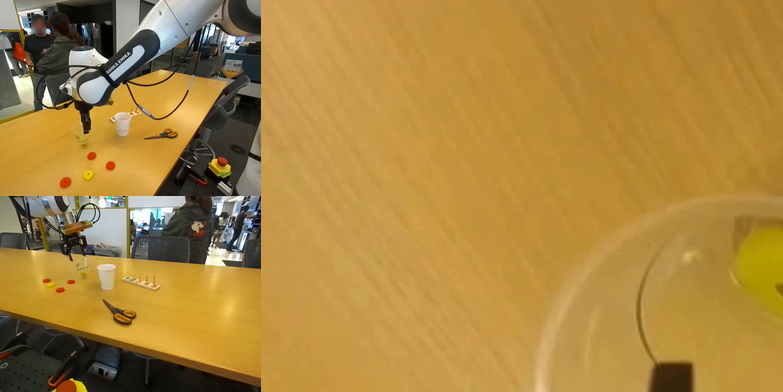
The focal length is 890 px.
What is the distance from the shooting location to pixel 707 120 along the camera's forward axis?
0.896 feet

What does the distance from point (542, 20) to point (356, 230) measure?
105 mm

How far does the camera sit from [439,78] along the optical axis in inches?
12.03

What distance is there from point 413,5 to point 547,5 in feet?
0.15

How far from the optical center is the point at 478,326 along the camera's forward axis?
1.073 ft

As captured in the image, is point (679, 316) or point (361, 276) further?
point (361, 276)

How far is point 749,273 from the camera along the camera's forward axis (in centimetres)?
27.2

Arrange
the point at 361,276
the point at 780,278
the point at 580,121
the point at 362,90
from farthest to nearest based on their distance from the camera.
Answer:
1. the point at 361,276
2. the point at 362,90
3. the point at 580,121
4. the point at 780,278

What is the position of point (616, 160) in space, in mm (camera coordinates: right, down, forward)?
(30, -11, 289)

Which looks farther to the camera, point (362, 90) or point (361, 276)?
point (361, 276)

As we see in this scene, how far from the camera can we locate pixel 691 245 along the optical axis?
286 mm

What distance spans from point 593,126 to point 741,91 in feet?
0.16

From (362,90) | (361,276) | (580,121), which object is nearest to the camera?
(580,121)

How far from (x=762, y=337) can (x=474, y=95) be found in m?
0.12

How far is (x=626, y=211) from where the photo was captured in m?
0.29

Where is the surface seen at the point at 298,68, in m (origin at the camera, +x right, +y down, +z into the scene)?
(-0.071, -0.041, 0.326)

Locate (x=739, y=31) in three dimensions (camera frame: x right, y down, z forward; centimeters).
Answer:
(6.4, -4.9, 26.2)

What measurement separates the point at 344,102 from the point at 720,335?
148mm

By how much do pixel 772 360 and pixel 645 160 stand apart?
0.08 meters

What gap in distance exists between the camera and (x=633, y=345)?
29.7 centimetres

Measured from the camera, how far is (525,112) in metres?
0.30

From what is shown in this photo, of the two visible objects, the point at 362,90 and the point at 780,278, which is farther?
the point at 362,90

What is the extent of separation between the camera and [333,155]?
1.084ft
